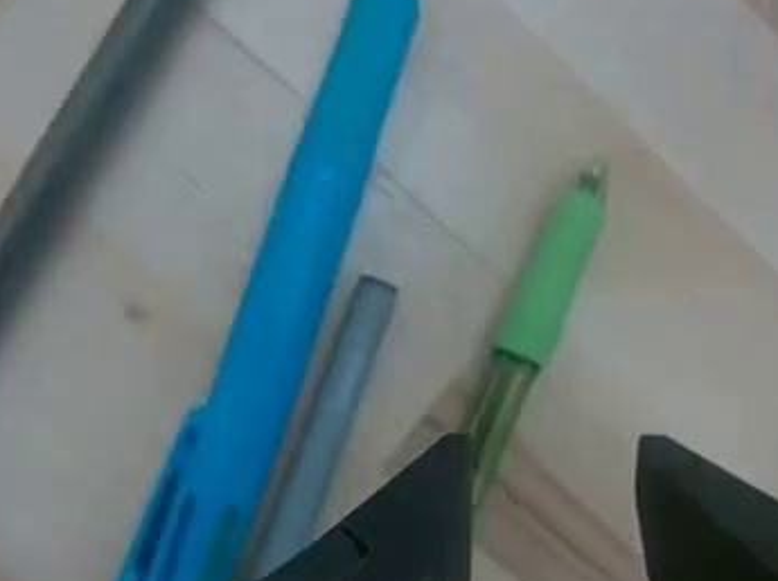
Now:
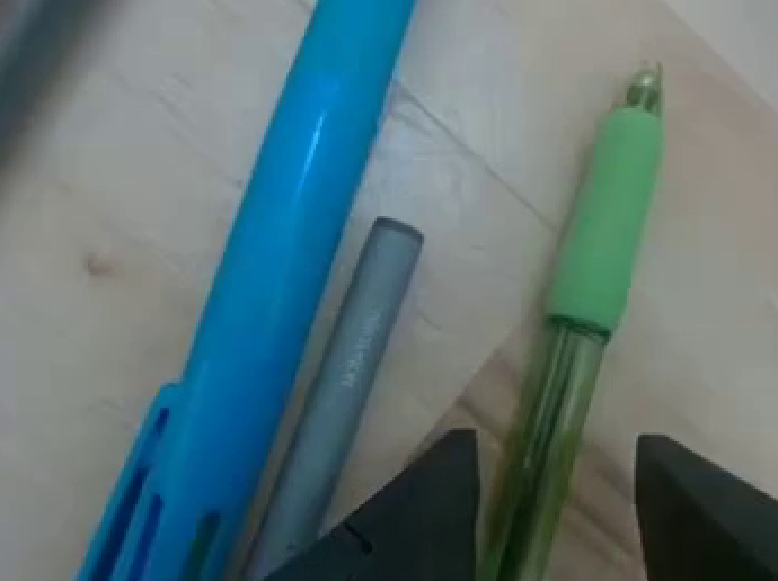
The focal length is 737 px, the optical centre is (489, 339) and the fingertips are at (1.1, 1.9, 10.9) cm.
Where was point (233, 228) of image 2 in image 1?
[249, 282]
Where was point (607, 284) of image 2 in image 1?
[545, 326]
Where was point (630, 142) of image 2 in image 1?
[576, 217]
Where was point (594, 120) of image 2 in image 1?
[537, 193]
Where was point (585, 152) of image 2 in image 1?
[536, 222]
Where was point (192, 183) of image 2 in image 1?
[213, 245]
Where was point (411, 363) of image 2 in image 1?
[385, 390]
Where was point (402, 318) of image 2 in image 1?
[381, 354]
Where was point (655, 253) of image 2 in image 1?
[586, 299]
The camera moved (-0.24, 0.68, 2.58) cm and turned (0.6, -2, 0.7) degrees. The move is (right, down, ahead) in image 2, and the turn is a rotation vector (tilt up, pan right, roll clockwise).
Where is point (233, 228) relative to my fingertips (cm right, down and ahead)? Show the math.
Same point in image 1: (249, 282)
Lens distortion: small
Without the rotation = (249, 282) rotated by (-0.6, 2, -0.7) degrees = (277, 293)
Shift in y = 293 − 228 = 65 px
Pixels from centre = 293 − 339 = -46 px
Depth = (focal length × move down − pixels from centre × move ahead) / shift = (737 × 0.68 − (-46) × 2.58) / 65 = (501.16 − (-118.68)) / 65 = 619.84 / 65 = 9.5 cm
Right of the camera = (x − centre x) × depth / focal length = (233 − 489) × 9.5 / 737 = -3.3 cm
Down from the camera = (y − centre y) × depth / focal length = (228 − 339) × 9.5 / 737 = -1.4 cm
From the fingertips = (right, down, depth) − fingertips = (-3.3, -1.4, 9.5) − (1.1, 1.9, 10.9) = (-4.4, -3.3, -1.4) cm
Between the fingers? no
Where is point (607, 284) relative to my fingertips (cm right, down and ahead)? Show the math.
Same point in image 1: (545, 326)
Lens distortion: small
Without the rotation = (545, 326) rotated by (-0.6, 2, -0.7) degrees = (571, 333)
Shift in y = 333 − 284 = 49 px
Pixels from centre = 333 − 339 = -6 px
Depth = (focal length × move down − pixels from centre × move ahead) / shift = (737 × 0.68 − (-6) × 2.58) / 49 = (501.16 − (-15.48)) / 49 = 516.64 / 49 = 10.5 cm
Right of the camera = (x − centre x) × depth / focal length = (607 − 489) × 10.5 / 737 = 1.7 cm
Down from the camera = (y − centre y) × depth / focal length = (284 − 339) × 10.5 / 737 = -0.8 cm
From the fingertips = (right, down, depth) − fingertips = (1.7, -0.8, 10.5) − (1.1, 1.9, 10.9) = (0.6, -2.7, -0.4) cm
Between the fingers? no
